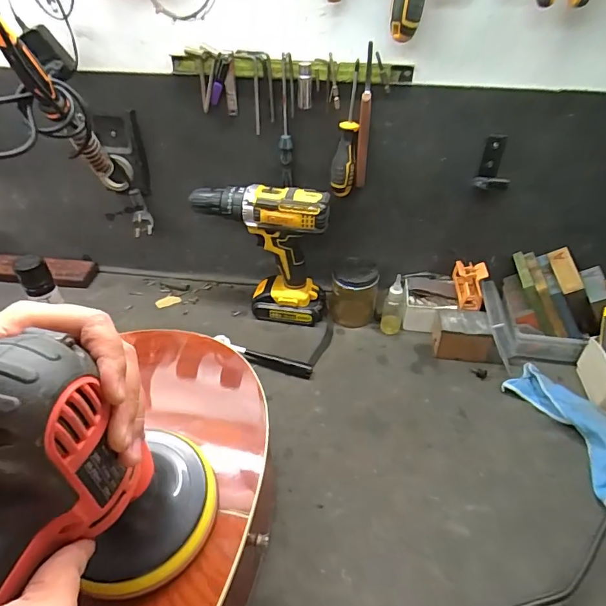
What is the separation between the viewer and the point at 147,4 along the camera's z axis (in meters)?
0.54

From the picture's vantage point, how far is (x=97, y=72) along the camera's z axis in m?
0.60

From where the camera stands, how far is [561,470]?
1.636 ft

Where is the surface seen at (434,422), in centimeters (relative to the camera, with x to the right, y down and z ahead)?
(16.4, 14.8, 54.5)

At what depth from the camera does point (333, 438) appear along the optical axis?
1.766ft

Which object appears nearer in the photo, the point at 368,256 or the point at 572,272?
the point at 572,272

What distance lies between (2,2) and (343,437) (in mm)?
667

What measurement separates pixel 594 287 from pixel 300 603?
52.0 centimetres

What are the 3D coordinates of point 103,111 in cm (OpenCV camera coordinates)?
(-27.9, -26.8, 61.3)

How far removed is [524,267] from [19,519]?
625mm

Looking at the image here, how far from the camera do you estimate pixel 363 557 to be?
0.43 m

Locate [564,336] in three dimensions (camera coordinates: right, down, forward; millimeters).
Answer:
(363, 46, 608)

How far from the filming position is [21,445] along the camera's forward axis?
18.0cm

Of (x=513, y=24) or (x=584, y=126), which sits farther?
(x=584, y=126)

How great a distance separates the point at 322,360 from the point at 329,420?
0.10 metres

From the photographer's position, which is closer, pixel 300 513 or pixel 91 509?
pixel 91 509

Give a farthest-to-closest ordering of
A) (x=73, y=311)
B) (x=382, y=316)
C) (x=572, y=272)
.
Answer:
(x=382, y=316), (x=572, y=272), (x=73, y=311)

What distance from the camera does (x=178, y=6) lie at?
1.834 ft

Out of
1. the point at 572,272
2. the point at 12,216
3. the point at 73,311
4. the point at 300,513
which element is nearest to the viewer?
the point at 73,311

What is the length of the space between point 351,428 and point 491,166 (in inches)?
15.38

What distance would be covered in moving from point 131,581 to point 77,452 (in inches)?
6.06

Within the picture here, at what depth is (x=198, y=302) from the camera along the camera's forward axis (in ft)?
2.41

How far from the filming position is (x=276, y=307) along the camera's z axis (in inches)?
26.81
